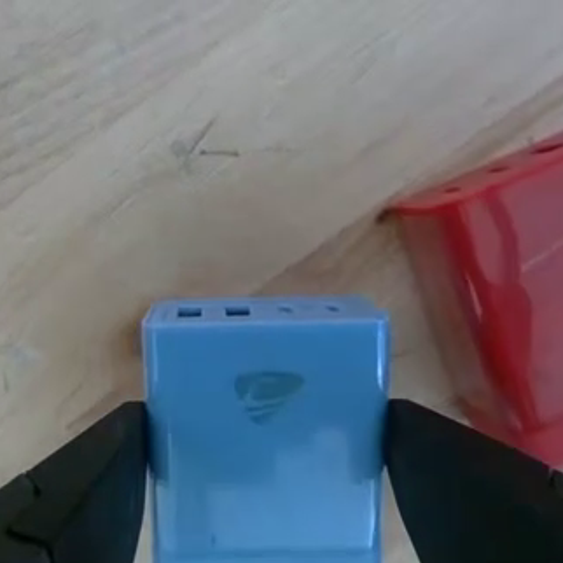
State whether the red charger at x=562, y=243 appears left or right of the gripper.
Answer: Confirmed: right.
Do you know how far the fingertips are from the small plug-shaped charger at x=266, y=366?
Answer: 0.6 in in a straight line.
